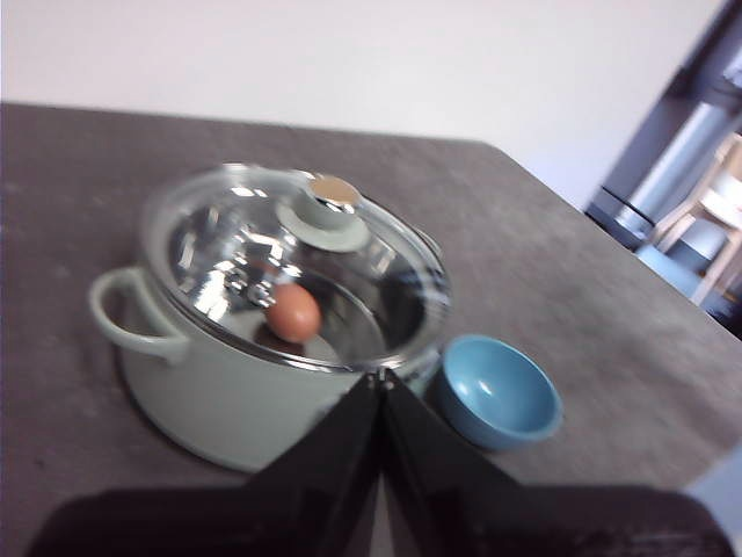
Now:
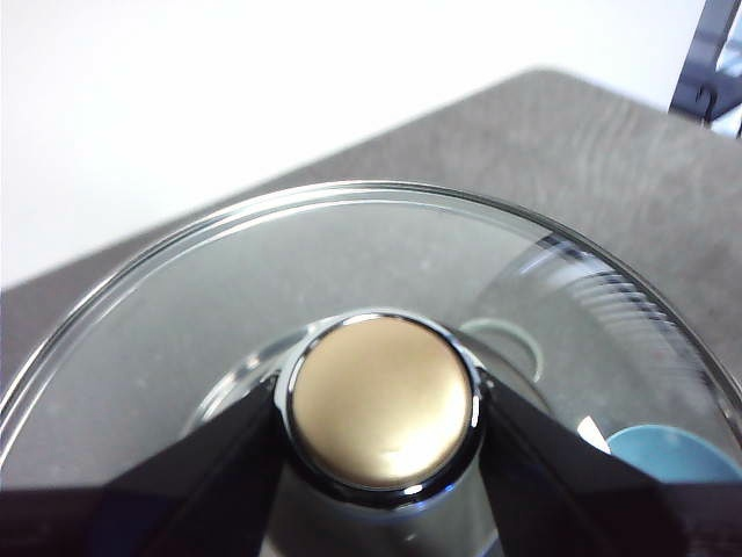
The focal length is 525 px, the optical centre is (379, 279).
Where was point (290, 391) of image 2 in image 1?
moved
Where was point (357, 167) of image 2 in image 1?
[327, 144]
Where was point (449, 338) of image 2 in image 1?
moved
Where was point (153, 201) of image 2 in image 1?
[151, 92]
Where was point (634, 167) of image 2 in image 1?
[534, 224]
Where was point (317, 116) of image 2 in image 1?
[309, 91]
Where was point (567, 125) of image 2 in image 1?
[495, 183]
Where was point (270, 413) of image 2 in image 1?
on the gripper
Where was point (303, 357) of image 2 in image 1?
moved
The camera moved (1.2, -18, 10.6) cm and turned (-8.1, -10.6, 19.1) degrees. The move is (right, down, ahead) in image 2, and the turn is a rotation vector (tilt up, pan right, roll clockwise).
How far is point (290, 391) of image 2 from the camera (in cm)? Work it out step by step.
Same point in image 1: it moved, so can't triangulate
Depth by eye ≈ 10.3 cm
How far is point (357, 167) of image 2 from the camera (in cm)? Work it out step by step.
Same point in image 1: (327, 144)
Lens distortion: small
Without the rotation = (327, 144) rotated by (8.1, 10.6, -19.1) degrees = (367, 74)
Shift in y = 74 - 167 = -93 px
Pixels from centre = 74 - 279 = -205 px
Depth = (focal length · move down - pixels from centre · move ahead) / shift = (525 · (-18) - (-205) · 10.6) / (-93) = (-9450 - (-2173)) / (-93) = -7277 / (-93) = 78.2 cm
